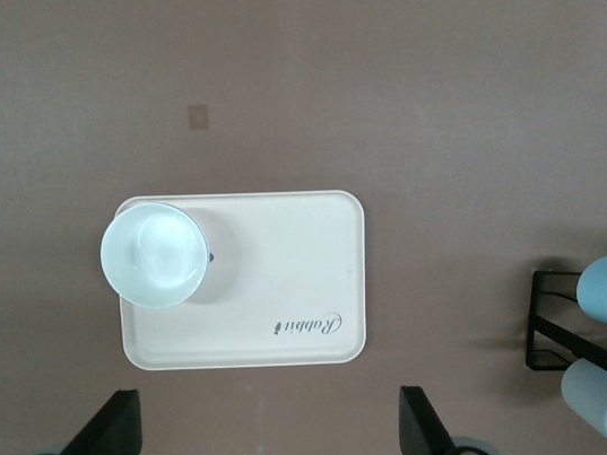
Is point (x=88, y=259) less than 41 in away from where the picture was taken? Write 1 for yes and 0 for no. 1
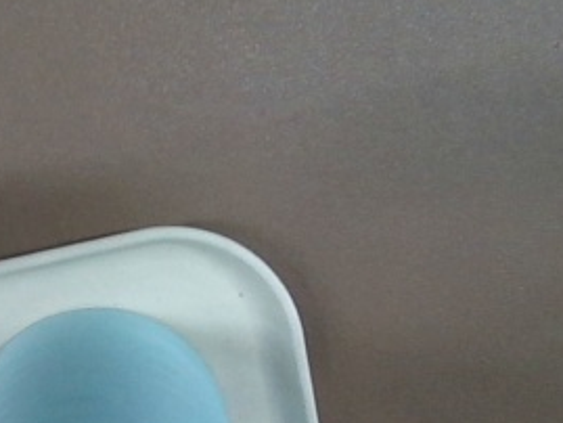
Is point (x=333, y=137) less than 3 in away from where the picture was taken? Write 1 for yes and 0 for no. 0
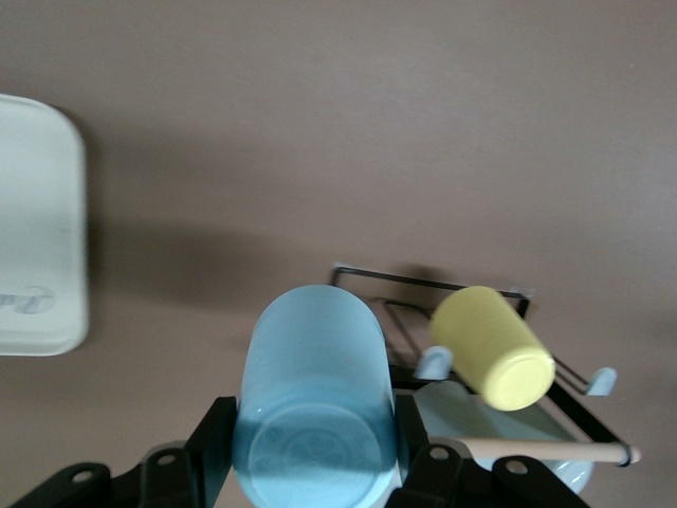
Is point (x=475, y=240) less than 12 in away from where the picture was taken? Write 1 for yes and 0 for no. 0
